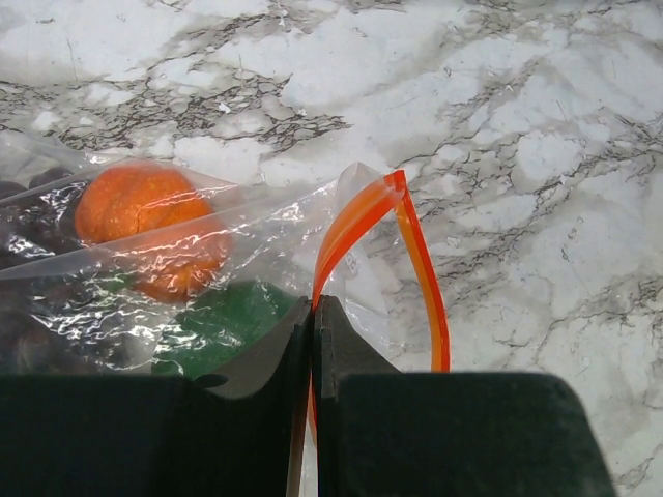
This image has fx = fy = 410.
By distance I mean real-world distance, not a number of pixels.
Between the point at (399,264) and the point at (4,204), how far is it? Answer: 0.25 m.
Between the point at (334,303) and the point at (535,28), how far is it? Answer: 0.37 m.
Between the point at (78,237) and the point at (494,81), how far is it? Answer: 0.33 m.
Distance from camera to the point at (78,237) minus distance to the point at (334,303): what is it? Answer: 0.10 m.
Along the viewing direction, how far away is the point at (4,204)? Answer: 0.23 m.
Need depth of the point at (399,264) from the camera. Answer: 0.29 m.
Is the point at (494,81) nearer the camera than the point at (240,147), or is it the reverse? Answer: The point at (240,147).
